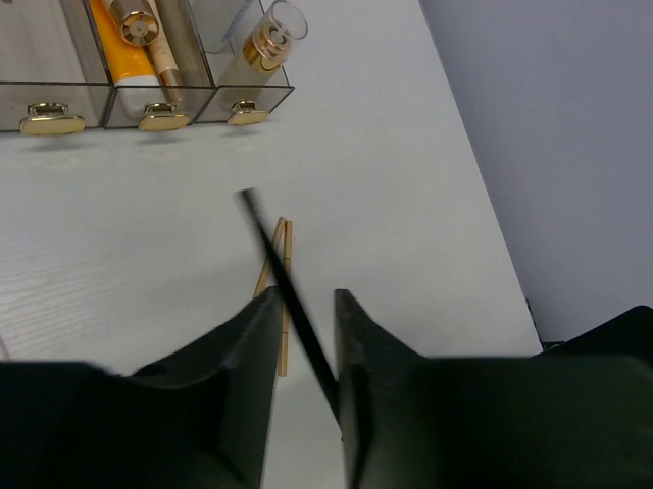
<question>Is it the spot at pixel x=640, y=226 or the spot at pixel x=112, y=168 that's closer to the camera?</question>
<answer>the spot at pixel x=112, y=168</answer>
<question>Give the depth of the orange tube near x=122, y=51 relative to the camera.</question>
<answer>330 millimeters</answer>
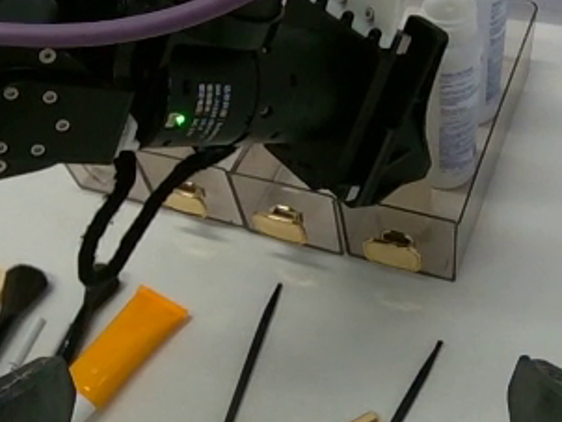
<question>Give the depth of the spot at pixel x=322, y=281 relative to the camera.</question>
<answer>509 millimeters</answer>
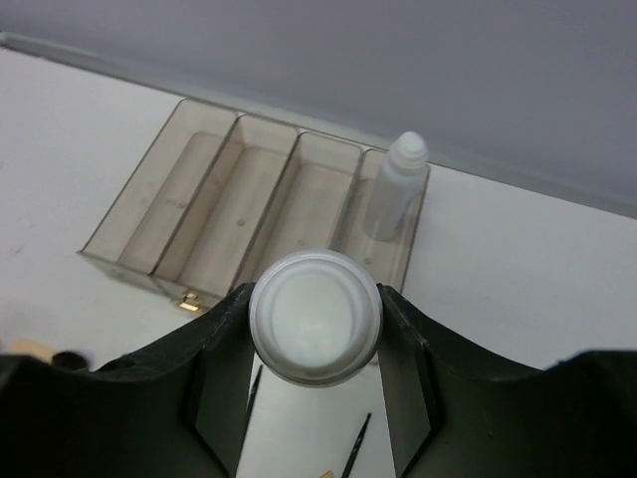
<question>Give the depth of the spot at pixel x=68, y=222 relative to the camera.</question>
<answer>470 millimeters</answer>
